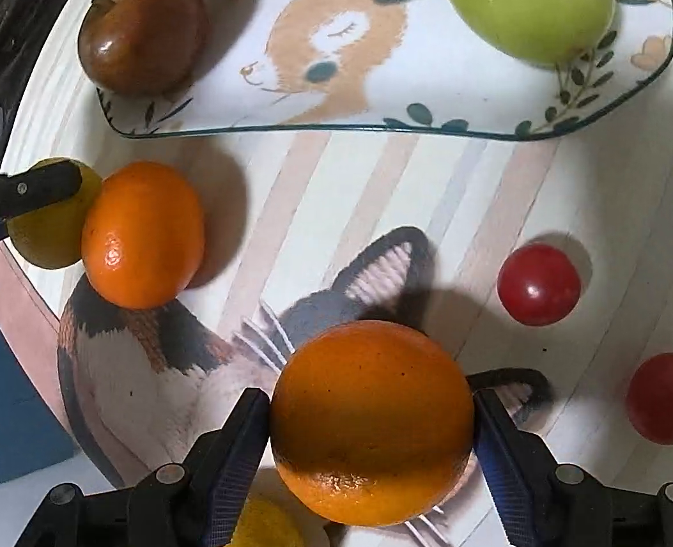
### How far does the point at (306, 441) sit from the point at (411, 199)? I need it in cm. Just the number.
9.0

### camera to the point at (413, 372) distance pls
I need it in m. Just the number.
0.096

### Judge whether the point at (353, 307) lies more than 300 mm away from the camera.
No

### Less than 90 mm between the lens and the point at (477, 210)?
No

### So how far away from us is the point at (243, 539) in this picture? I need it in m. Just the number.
0.125

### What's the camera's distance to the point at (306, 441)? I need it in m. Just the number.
0.094

